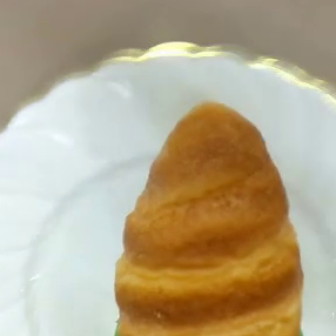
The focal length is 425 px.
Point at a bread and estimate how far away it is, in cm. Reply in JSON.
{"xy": [209, 288], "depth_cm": 10.3}
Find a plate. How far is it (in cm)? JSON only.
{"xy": [23, 275], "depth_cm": 17.8}
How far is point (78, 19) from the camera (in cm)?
15.0
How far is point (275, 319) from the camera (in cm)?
10.5
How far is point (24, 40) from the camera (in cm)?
15.3
